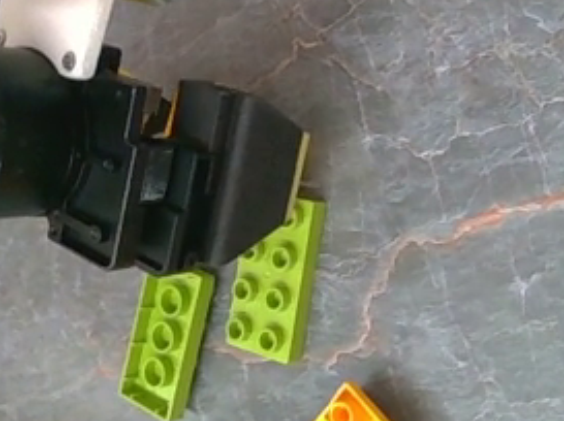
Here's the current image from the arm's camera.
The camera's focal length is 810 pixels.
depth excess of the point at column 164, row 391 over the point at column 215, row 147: 9.7 cm
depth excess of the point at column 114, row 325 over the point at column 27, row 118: 15.1 cm
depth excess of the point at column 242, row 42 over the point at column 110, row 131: 10.4 cm
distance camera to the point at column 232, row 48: 35.2 cm
